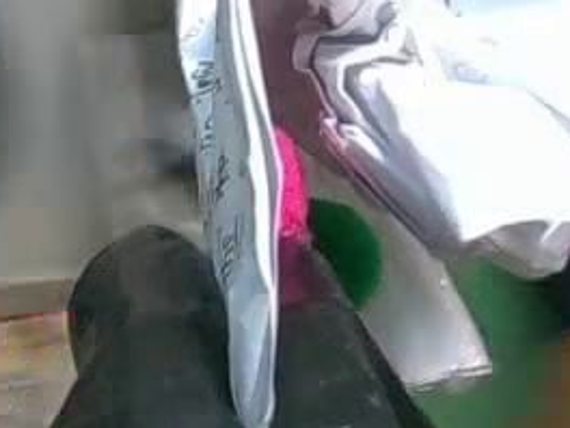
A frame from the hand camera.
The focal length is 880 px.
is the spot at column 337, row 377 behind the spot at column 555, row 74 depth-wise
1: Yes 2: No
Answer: 2
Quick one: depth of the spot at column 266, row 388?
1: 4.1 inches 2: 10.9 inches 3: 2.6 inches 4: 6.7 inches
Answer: 3
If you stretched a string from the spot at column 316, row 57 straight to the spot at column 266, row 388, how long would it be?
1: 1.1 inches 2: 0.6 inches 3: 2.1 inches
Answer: 3
